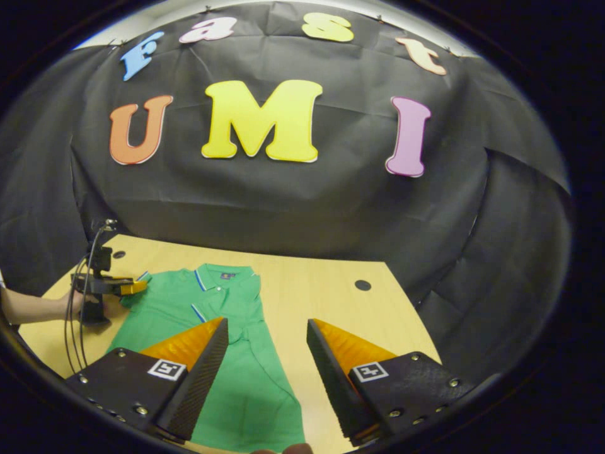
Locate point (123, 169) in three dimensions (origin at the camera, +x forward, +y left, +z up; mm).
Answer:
(484, 631, 251)

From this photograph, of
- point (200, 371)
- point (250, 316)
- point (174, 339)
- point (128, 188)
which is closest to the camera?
point (200, 371)

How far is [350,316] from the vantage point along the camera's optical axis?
0.420 meters

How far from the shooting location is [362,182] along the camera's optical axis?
0.574 meters

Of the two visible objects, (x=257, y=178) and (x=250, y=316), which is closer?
(x=250, y=316)

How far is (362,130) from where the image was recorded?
513 mm

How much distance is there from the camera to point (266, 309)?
410 mm

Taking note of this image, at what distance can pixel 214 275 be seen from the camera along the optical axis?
519 mm

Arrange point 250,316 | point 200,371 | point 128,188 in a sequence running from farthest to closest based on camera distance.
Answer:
point 128,188 → point 250,316 → point 200,371

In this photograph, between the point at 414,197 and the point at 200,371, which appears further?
the point at 414,197

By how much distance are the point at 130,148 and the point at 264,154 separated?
49.9cm

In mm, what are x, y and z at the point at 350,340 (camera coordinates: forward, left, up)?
(104, -33, -79)

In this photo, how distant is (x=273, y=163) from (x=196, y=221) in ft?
1.088

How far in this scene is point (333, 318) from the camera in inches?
16.13

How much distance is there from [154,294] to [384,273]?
0.694 metres

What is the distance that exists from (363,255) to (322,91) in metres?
0.620

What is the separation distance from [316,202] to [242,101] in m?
0.415

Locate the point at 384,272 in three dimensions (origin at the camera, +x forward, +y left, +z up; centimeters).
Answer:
(63.5, -28.7, -17.2)

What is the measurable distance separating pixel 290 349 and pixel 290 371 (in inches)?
2.16

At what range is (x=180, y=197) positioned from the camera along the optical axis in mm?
562

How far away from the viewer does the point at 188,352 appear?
0.077 metres

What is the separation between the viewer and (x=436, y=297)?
695 millimetres

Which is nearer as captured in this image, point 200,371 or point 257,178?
point 200,371
